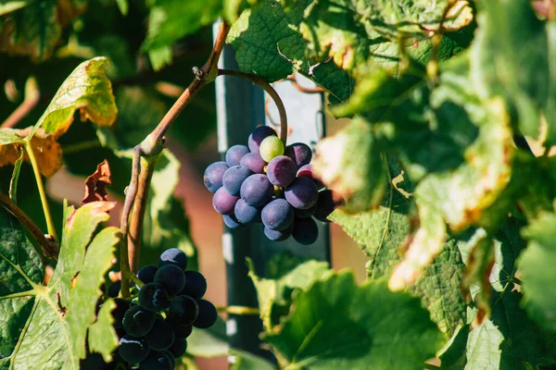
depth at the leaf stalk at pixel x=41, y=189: 443 mm
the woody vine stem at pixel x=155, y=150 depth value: 404 mm
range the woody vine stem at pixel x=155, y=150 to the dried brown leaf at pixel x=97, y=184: 46 mm
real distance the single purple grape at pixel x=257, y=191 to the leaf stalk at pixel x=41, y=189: 121 mm
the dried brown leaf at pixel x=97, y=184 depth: 431 mm
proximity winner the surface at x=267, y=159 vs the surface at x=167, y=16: the surface at x=167, y=16
